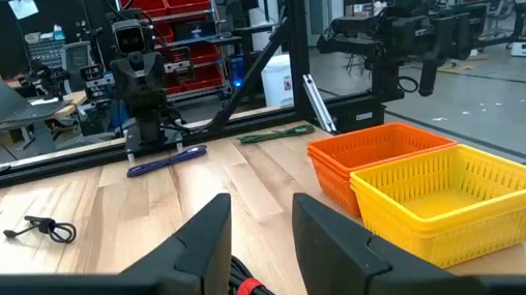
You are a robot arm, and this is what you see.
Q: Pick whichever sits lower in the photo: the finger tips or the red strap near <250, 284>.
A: The red strap near <250, 284>.
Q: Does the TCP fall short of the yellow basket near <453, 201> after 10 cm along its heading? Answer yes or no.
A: Yes.
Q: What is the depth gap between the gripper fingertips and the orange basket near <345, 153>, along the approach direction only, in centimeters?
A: About 37.4 cm.
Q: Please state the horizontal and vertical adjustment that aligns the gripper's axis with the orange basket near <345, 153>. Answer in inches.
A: 6.1 in to the right / 4.6 in down.
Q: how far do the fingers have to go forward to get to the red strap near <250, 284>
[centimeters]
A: About 14.5 cm.
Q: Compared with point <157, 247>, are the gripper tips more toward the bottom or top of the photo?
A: Top.
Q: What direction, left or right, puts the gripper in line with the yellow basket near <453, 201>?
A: Right.
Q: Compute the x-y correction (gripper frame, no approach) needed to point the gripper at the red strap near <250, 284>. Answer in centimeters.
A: 0.4 cm to the right / 15.8 cm down.
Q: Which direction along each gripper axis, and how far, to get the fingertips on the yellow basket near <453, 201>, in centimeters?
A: 25.2 cm to the right / 13.6 cm down / 25.9 cm forward.
